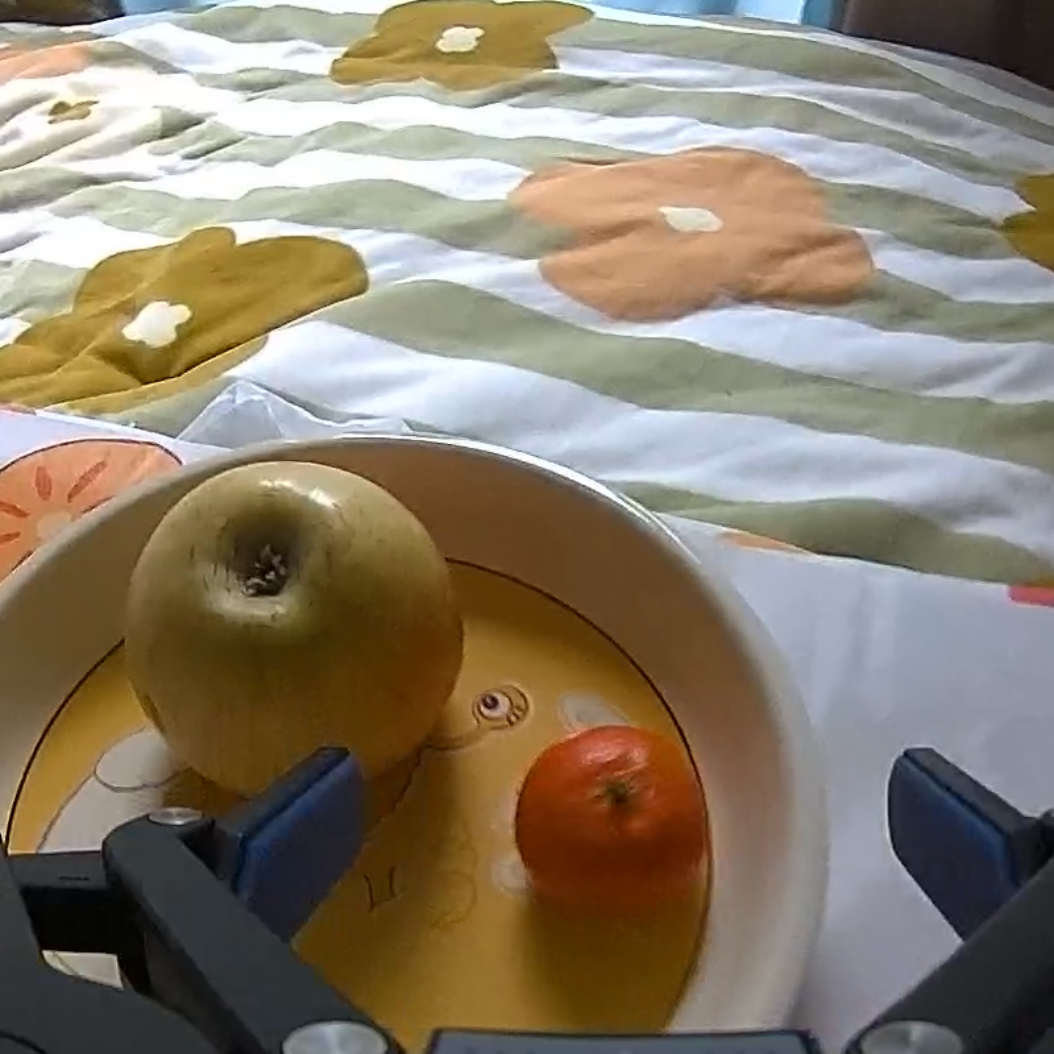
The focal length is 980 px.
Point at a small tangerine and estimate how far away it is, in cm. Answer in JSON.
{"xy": [609, 821], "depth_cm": 17.9}
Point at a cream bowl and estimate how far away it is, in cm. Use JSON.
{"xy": [766, 721], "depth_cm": 19.7}
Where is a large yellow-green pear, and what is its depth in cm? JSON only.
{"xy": [291, 629], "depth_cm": 17.5}
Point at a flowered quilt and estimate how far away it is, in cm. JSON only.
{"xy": [606, 221], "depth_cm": 73.9}
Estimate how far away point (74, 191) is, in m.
0.807
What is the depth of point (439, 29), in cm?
102.0
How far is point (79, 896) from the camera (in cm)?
7.9
